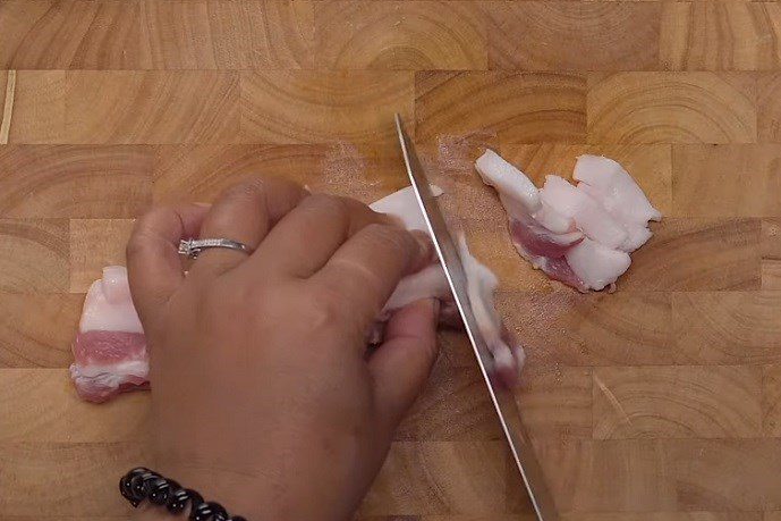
* **true width of the meat chunk @ (x=127, y=346):** 4.5 centimeters
* **estimated depth of the meat chunk @ (x=127, y=346):** 44.9 centimeters
* **length (the silver ring):** 2.2 centimeters
* **the meat chunk @ (x=127, y=346) tip-to-tip length:** 14.2 centimeters
